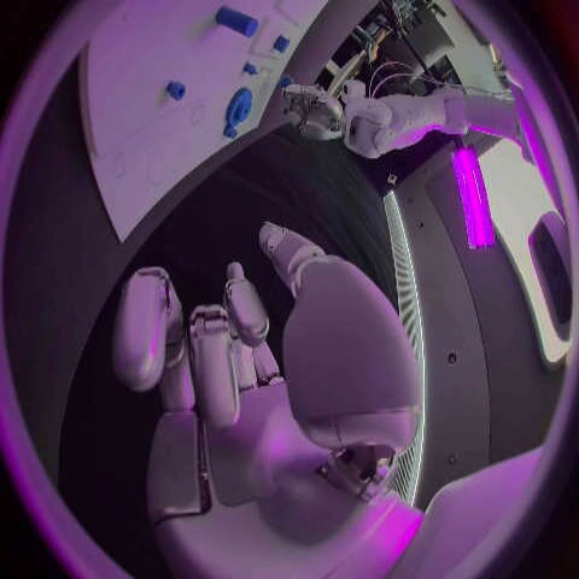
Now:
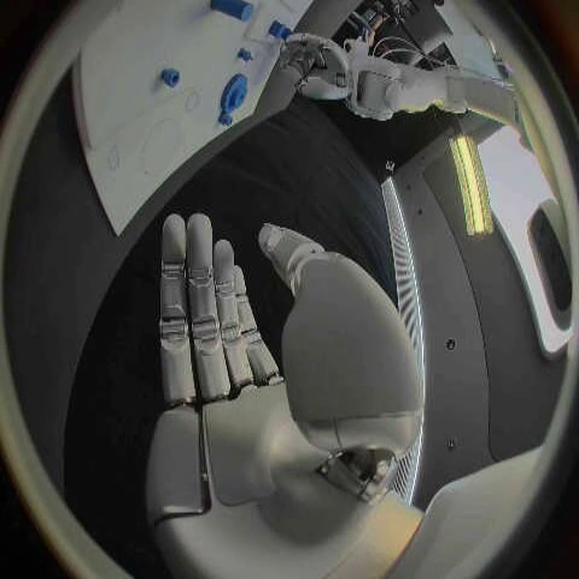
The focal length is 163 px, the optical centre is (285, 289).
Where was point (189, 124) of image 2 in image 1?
[195, 137]
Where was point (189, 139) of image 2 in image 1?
[194, 151]
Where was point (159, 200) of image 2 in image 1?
[163, 210]
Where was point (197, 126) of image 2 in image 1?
[202, 138]
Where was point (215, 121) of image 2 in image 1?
[220, 133]
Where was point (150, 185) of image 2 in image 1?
[154, 195]
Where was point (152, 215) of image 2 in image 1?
[156, 224]
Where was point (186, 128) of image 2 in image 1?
[191, 140]
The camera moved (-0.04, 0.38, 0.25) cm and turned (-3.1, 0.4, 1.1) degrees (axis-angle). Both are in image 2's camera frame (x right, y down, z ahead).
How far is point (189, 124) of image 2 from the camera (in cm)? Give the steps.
In image 1: (195, 137)
Lens distortion: too large to triangulate
Depth by eye: about 16.1 cm
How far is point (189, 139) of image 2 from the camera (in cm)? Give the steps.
In image 1: (194, 151)
Lens distortion: too large to triangulate
Depth by eye: about 18.4 cm
